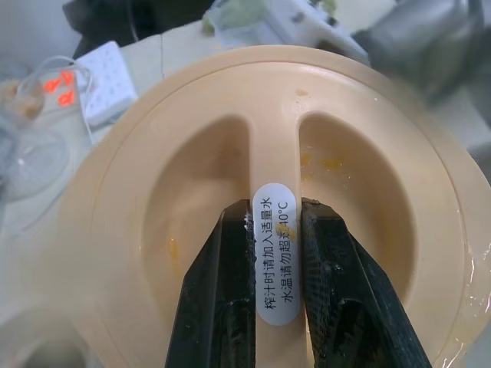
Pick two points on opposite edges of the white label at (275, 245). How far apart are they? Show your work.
Actual size ~ 4.1 cm
Opposite edges: (273, 182), (279, 325)
Size in pixels = sqrt((279 - 273)**2 + (325 - 182)**2) = 143 px
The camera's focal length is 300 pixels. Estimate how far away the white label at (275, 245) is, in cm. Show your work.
Depth = focal length * actual size / size in pixels = 300 * 4.1 / 143 = 8.6 cm
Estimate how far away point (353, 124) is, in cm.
10.9
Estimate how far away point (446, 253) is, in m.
0.10
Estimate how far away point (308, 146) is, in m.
0.12
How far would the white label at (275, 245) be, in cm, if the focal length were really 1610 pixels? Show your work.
Depth = focal length * actual size / size in pixels = 1610 * 4.1 / 143 = 46.2 cm
